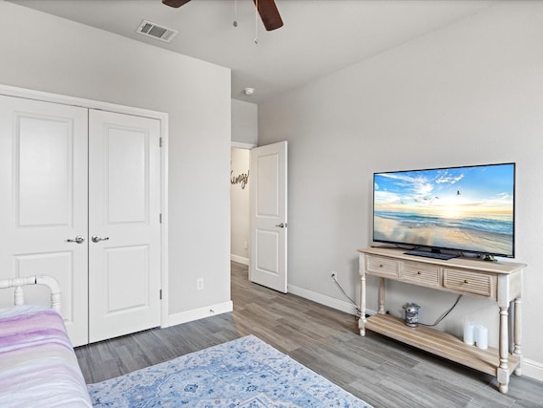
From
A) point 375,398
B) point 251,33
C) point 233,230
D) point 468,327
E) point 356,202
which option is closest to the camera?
point 375,398

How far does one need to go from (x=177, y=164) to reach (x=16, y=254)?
151cm

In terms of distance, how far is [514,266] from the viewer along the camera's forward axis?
7.22 ft

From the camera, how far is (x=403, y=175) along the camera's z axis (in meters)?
2.86

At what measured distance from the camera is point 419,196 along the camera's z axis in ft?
8.93

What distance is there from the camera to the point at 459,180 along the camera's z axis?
2453mm

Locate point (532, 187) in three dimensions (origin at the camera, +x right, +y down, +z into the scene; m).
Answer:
(1.88, -0.12, 2.27)

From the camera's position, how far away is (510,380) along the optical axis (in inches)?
87.6

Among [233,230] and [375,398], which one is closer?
[375,398]

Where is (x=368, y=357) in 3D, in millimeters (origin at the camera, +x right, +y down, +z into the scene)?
(791, 1246, 2603)

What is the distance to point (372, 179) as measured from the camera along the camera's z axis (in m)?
3.37

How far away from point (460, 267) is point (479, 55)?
1686 millimetres

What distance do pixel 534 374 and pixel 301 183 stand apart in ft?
9.59

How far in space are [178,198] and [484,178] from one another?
2.73 metres

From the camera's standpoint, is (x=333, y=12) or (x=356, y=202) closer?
(x=333, y=12)

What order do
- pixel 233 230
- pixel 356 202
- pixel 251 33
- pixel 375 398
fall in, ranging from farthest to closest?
pixel 233 230 → pixel 356 202 → pixel 251 33 → pixel 375 398

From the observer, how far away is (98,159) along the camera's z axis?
2.92 metres

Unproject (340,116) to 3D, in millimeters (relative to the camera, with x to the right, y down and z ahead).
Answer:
(800, -1018, 3736)

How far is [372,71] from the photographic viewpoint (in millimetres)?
3371

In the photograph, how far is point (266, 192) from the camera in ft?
15.2

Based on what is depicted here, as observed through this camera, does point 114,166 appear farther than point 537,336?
Yes

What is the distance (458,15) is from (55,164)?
139 inches

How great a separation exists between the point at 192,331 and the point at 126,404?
3.82ft
